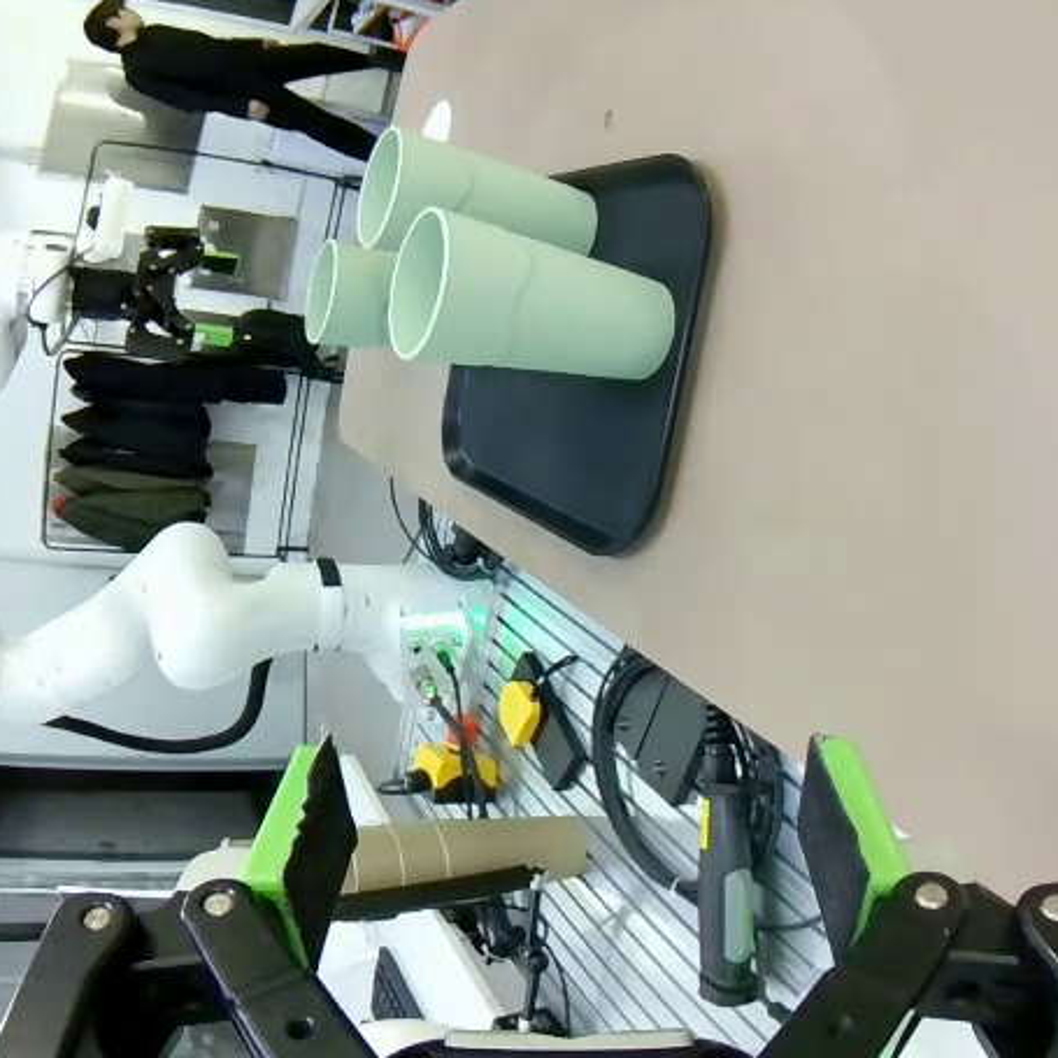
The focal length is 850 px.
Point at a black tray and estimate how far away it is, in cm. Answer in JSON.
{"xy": [573, 452], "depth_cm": 60.5}
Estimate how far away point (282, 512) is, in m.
4.395
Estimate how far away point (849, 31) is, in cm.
38.6
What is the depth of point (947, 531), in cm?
33.9
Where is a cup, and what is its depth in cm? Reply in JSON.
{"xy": [489, 296], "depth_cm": 43.5}
